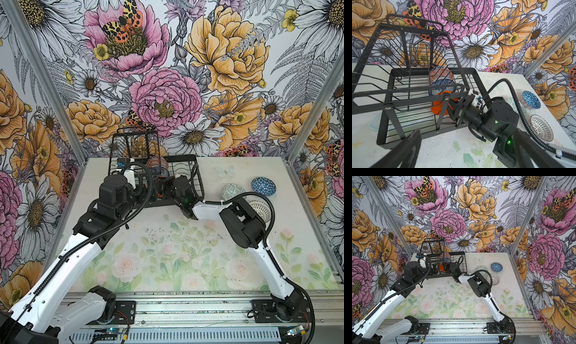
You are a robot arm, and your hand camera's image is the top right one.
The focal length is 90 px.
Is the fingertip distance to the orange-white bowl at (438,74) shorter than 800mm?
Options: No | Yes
Yes
